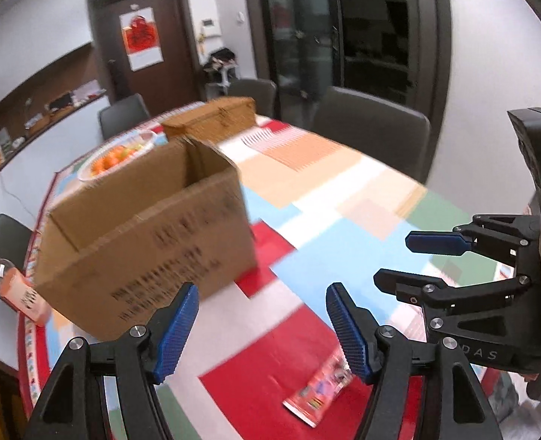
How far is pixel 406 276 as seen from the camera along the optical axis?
0.368 ft

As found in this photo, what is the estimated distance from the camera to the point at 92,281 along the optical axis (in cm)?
15.4

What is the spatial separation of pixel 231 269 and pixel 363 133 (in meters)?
0.539

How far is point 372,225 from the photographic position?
0.340 m

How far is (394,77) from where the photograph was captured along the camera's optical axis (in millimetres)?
1627

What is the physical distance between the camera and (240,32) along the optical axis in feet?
5.120

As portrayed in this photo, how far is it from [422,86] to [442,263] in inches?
48.99

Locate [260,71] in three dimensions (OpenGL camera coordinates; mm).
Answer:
(-80, 1291, -1702)

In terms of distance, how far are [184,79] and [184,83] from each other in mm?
57

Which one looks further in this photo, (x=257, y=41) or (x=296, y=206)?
(x=257, y=41)

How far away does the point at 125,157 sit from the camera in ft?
1.600

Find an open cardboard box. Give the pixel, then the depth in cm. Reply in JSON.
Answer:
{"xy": [145, 231], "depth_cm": 16.8}

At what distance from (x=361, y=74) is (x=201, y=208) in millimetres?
2253

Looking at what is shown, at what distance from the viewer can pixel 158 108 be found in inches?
80.03

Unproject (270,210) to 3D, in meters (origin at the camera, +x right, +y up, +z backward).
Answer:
(0.001, 0.015, -0.383)

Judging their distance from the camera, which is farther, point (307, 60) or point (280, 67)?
point (280, 67)

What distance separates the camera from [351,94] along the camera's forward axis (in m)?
0.589

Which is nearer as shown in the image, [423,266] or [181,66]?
[423,266]
